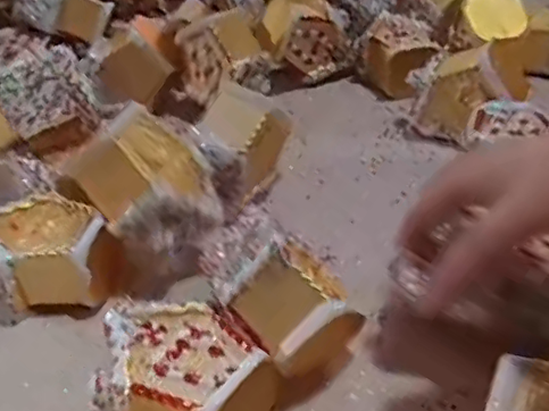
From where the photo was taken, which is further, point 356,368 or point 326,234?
point 326,234

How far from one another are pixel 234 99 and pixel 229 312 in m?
0.16

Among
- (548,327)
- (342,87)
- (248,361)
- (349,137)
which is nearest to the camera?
(248,361)

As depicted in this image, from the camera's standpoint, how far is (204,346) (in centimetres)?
29.1

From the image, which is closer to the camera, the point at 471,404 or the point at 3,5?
the point at 471,404

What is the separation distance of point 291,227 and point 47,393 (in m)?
0.19

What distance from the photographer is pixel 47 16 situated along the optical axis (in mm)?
577

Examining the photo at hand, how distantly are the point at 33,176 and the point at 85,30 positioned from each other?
0.722ft

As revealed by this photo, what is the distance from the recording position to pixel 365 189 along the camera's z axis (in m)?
0.46

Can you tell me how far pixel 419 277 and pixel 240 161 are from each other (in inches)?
5.82

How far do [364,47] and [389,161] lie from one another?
139mm

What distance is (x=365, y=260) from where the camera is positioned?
1.314 feet

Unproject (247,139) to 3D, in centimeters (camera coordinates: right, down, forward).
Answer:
(-1.7, -4.2, 40.7)

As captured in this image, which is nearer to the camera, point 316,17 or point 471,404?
point 471,404

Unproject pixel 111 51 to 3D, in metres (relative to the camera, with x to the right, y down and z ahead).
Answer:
(-0.131, -0.124, 0.521)

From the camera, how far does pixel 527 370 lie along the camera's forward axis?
272 mm

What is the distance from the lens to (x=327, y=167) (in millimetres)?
480

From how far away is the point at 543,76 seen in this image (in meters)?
0.56

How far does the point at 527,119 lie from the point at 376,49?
154mm

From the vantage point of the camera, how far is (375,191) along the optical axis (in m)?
0.46

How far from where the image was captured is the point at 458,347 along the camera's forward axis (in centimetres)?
33.0

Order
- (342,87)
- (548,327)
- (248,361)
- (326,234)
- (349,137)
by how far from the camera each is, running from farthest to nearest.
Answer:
1. (342,87)
2. (349,137)
3. (326,234)
4. (548,327)
5. (248,361)

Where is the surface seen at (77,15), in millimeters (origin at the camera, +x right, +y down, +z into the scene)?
(-175, -170, 579)
